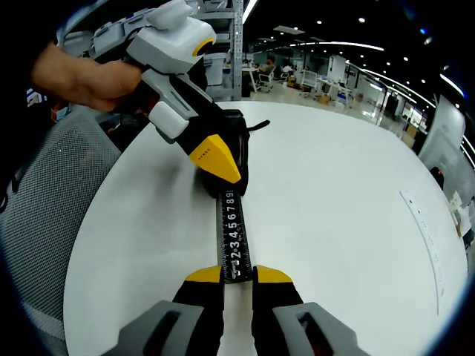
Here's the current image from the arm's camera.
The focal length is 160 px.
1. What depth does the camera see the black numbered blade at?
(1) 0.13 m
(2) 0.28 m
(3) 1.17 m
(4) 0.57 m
1
